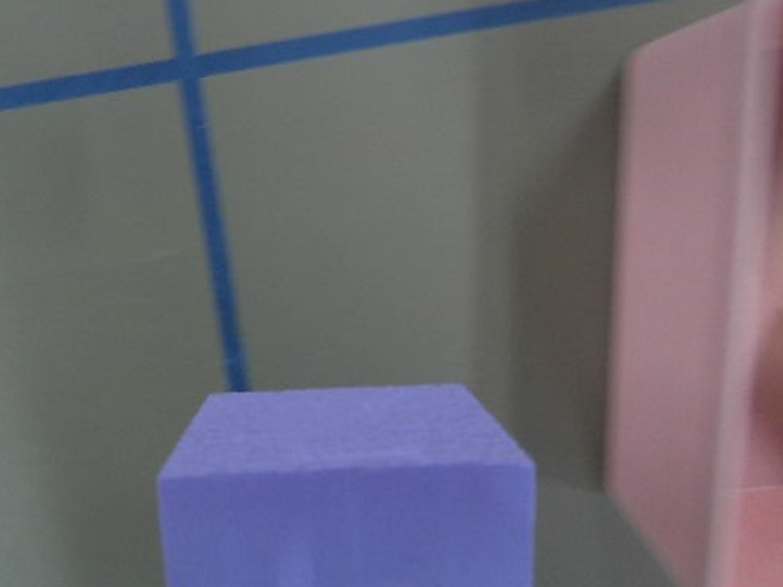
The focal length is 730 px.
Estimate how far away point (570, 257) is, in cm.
35.2
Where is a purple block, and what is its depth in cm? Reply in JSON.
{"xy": [340, 492], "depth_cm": 10.4}
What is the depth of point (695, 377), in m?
0.277
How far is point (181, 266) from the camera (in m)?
0.343
